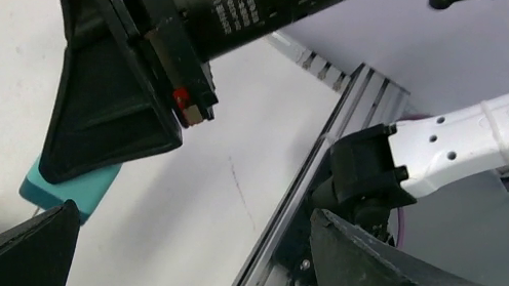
Along the gripper's pointing direction, the teal two-slot adapter lies ahead of the fingertips by 0.048 metres.
With the gripper as reference, the teal two-slot adapter sits to the left.
